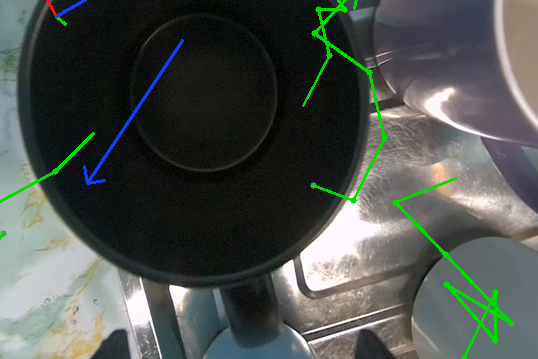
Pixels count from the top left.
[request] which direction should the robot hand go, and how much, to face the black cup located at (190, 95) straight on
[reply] left: 0.020 meters and up: 0.026 meters
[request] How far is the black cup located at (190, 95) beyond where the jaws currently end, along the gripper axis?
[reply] 0.099 meters
